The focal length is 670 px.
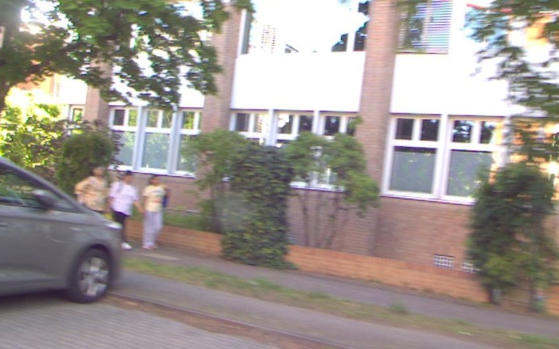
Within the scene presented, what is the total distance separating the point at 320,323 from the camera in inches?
299

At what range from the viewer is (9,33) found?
1420cm

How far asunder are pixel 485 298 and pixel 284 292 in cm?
377

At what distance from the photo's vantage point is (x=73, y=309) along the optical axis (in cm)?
747

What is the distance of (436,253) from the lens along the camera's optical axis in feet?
55.8

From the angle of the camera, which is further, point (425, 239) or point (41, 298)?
point (425, 239)

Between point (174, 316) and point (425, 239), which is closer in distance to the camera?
point (174, 316)

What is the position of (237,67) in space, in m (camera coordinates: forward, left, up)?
(21.29, 1.29, 3.20)

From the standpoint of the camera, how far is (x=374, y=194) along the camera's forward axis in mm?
15530

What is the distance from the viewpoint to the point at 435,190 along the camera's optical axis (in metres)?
17.3

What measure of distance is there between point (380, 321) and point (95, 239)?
3.54 meters

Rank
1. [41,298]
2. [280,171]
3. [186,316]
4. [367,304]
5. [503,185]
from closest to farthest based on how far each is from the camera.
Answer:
[186,316] → [41,298] → [367,304] → [503,185] → [280,171]

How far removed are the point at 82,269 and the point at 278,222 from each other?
6.59 metres

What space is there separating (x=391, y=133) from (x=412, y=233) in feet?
9.04

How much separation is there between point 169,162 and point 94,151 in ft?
18.2

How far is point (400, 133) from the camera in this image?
21.6 metres

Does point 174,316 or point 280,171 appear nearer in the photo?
point 174,316

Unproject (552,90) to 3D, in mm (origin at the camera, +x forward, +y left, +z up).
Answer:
(6980, -2865, 850)

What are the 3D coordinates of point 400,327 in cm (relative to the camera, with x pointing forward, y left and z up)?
(787, -145, -176)

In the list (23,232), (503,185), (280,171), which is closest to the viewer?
(23,232)

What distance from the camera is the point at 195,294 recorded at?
28.7ft

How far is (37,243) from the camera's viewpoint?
7.06 m

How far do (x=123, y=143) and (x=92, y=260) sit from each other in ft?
55.7
